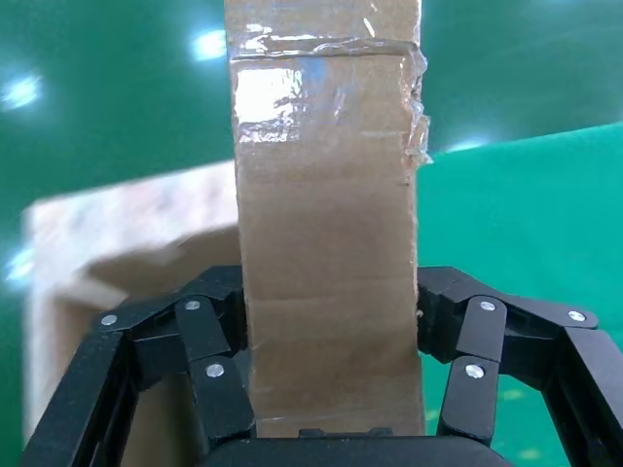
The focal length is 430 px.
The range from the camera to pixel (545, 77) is 27 in.
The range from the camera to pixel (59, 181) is 25 in.
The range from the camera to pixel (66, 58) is 27 in.
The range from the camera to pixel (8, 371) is 22 in.
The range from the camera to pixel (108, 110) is 26 in.
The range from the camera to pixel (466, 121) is 26 in.
